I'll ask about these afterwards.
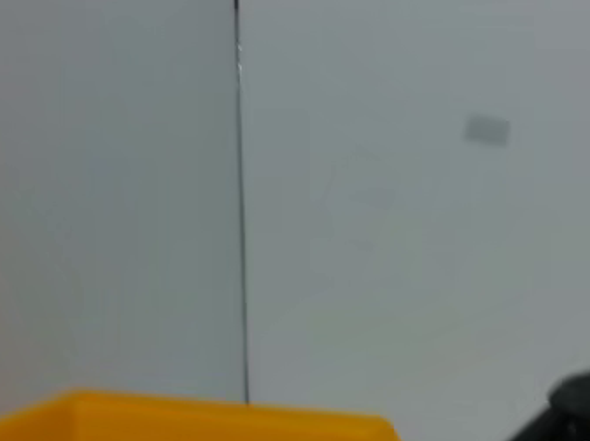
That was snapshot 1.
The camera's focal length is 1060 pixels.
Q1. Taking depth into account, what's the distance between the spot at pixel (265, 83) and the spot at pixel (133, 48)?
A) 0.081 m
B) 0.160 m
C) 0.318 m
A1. B

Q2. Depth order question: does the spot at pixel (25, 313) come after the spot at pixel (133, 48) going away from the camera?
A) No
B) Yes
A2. A

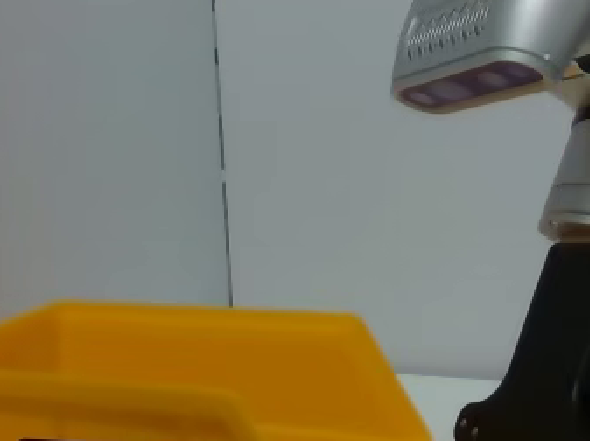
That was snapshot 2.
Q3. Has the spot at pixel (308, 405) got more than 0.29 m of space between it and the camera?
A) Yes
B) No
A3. A

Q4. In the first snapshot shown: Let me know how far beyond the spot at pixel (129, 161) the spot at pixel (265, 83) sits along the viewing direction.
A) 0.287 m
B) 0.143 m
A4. B

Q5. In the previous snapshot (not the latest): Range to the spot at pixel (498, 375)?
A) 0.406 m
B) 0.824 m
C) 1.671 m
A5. B

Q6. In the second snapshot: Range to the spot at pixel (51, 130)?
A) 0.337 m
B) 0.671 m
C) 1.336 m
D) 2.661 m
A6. B

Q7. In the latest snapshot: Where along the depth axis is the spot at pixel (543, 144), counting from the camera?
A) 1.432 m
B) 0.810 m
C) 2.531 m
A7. B

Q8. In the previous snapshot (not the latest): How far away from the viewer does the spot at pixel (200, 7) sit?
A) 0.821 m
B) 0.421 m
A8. A

